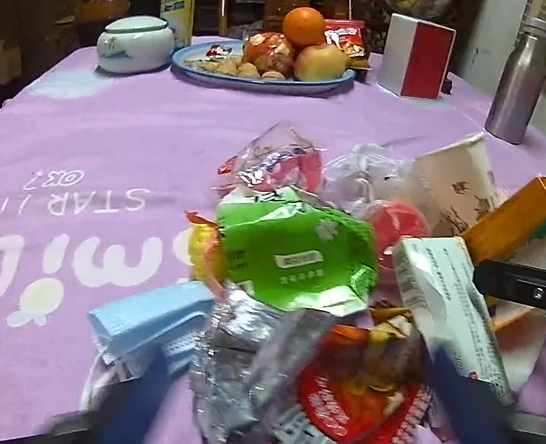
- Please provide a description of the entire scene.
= A table covered with a purple cloth holds a pile of wrappers, packaging and other discarded-looking items, including a light blue face mask and a crumpled silver wrapper. Behind the pile is a blue-rimmed plate with fruit and other food, along with a white lidded pot, a red and white box and a metallic bottle.
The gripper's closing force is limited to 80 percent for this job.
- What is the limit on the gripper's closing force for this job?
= 80 percent
- Between the tabletop @ (x=52, y=146) and the point at (x=485, y=11), which is nearer the lens?
= tabletop @ (x=52, y=146)
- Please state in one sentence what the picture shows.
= The picture shows assorted wrappers and packaging piled on a purple-covered table, with a plate of fruit behind them.
